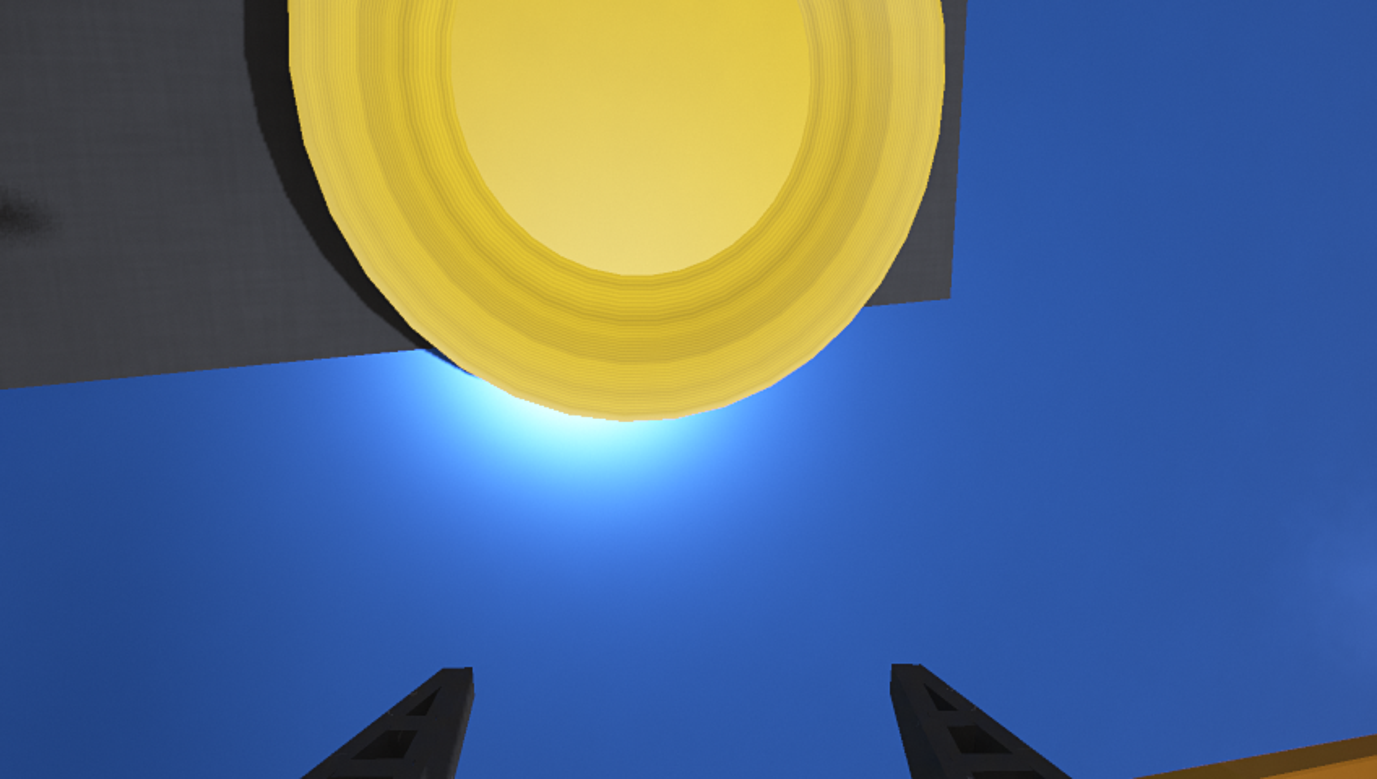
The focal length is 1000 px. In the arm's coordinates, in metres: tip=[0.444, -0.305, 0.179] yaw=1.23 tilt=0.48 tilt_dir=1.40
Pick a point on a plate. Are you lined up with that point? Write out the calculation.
Plate: at (622, 180)
Spot straight below the gripper: (372, 369)
Error right in the image ≈ 0.100 m
Error up in the image ≈ 0.066 m
Image right, in the arm's axes = (cos(yaw), sin(yaw)) = (cos(1.23), sin(1.23)) = (0.334, 0.942)
Image up, in the arm's axes = (-sin(yaw), cos(yaw)) = (-0.942, 0.334)
Move = error right × image right + error up × image up = 0.100 × (0.334, 0.942) + 0.066 × (-0.942, 0.334) = (-0.029, 0.116) m
Target = tip + move = (0.444, -0.305) + (-0.029, 0.116) = (0.415, -0.189) m
Distance to move = √((-0.029)² + 0.116²) = 0.120 m
Lined up (within 0.02 m)? 0.120 ≥ 0.02, so no
